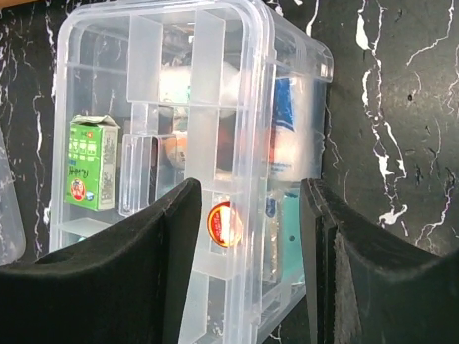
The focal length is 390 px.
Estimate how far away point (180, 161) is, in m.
0.233
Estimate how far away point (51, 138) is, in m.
0.471
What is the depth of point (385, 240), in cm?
8.4
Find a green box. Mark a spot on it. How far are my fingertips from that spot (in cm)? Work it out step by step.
Where the fingertips would meet: pixel (249, 185), depth ≈ 14.9 cm
Green box: pixel (94, 135), depth ≈ 25.5 cm
Forward = object depth - fingertip depth = 25.5 - 14.9 = 10.6 cm
Right of the fingertips ≈ -10.7 cm
Down from the fingertips ≈ -2.1 cm
Distance = √(forward² + right² + down²) = √(10.6² + (-10.7)² + (-2.1)²) = 15.2 cm
